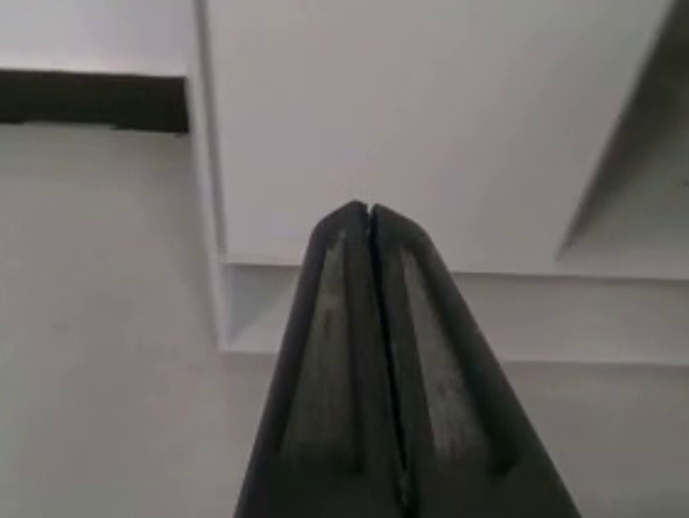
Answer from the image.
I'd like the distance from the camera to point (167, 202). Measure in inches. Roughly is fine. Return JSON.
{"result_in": 27}
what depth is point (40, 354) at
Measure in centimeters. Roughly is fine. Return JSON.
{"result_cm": 59}
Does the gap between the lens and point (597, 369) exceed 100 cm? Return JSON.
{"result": false}
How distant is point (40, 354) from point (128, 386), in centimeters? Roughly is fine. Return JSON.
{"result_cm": 7}
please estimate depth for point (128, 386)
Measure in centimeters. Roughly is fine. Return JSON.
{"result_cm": 58}
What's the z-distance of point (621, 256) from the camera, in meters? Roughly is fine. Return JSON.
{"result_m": 0.55}
